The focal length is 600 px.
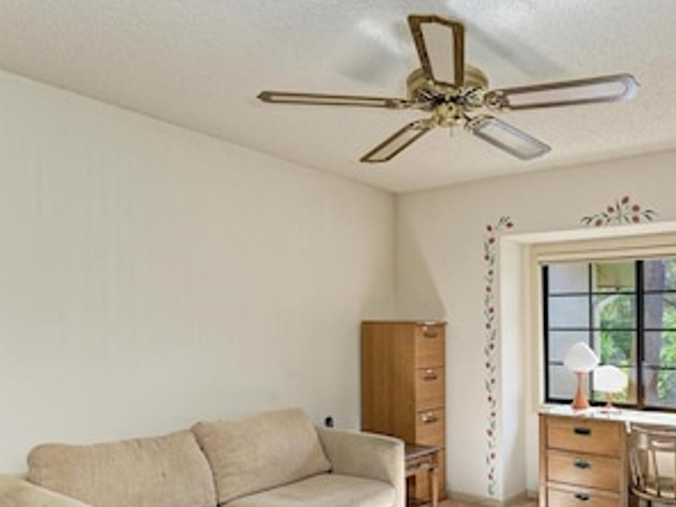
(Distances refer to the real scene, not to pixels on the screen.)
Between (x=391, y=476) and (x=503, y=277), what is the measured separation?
1.72 m

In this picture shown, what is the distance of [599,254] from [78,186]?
3.28m

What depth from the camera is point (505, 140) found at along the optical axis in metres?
2.74

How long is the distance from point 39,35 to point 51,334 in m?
1.29

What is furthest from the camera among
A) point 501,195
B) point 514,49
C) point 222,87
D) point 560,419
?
point 501,195

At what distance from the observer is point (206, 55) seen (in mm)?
2700

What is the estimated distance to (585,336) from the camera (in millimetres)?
4315

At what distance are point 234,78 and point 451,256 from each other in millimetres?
2282

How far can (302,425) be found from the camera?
370cm

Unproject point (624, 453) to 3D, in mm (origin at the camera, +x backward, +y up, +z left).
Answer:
(-3338, -1222, -1760)

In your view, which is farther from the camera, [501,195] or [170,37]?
[501,195]

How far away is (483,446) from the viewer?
430 cm

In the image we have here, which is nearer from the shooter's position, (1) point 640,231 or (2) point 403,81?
(2) point 403,81

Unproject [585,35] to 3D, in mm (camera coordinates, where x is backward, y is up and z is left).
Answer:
(-2242, 804, -934)

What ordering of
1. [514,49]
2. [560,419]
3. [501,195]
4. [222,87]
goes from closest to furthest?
[514,49] → [222,87] → [560,419] → [501,195]

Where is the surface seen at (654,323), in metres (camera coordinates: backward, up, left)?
(-3.93, -0.48, -2.24)

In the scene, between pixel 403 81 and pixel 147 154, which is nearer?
pixel 403 81

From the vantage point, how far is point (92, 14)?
2446mm

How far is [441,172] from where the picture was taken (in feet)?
14.1

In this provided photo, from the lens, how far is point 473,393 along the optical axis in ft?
14.4

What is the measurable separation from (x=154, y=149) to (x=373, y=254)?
6.03ft

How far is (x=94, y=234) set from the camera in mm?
3282

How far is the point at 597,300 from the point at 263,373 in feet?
8.09
